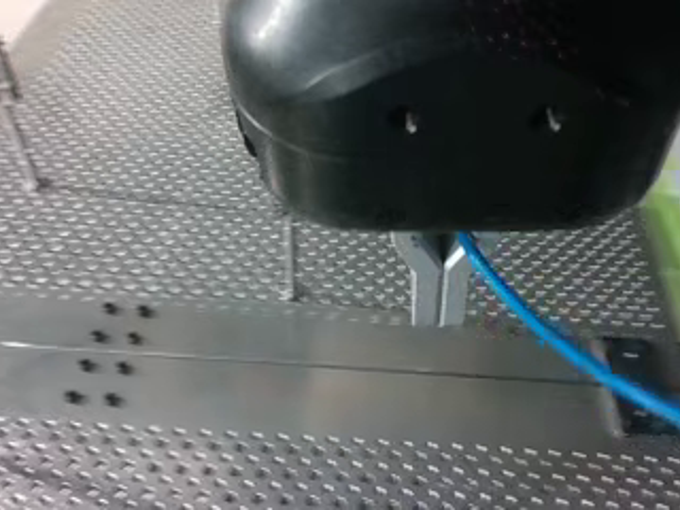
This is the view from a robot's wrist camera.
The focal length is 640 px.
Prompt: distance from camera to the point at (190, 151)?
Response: 75.0 centimeters

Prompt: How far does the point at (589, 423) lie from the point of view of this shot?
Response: 52.6 centimeters

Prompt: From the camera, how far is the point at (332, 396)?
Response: 54.2 centimeters

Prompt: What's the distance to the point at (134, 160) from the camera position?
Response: 73.8 centimeters

